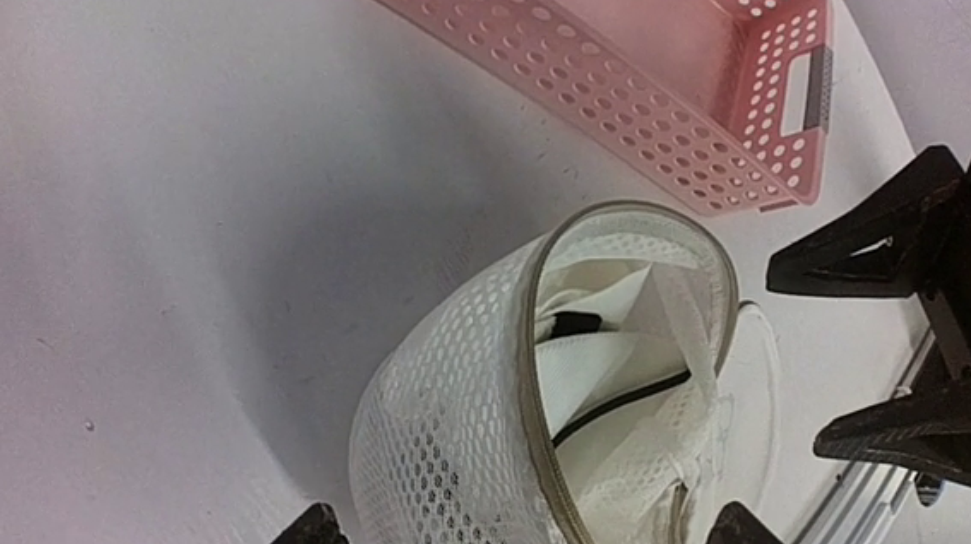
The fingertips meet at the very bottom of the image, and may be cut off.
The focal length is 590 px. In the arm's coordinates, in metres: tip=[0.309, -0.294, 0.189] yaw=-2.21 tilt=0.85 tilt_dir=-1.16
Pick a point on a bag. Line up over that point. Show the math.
Bag: at (535, 461)
Going straight down, the gripper lands at: (390, 474)
Error right in the picture ≈ 0.012 m
Error up in the picture ≈ 0.013 m
Picture right, in the arm's axes = (cos(yaw), sin(yaw)) = (cos(-2.21), sin(-2.21)) = (-0.597, -0.803)
Picture up, in the arm's axes = (-sin(yaw), cos(yaw)) = (0.803, -0.597)
Move = error right · picture right + error up · picture up = 0.012 · (-0.597, -0.803) + 0.013 · (0.803, -0.597) = (0.003, -0.017) m
Goal = tip + move = (0.309, -0.294) + (0.003, -0.017) = (0.312, -0.311) m
Length of the move = √(0.003² + (-0.017)²) = 0.017 m
Already lined up (within 0.02 m)? 0.017 < 0.02, so yes
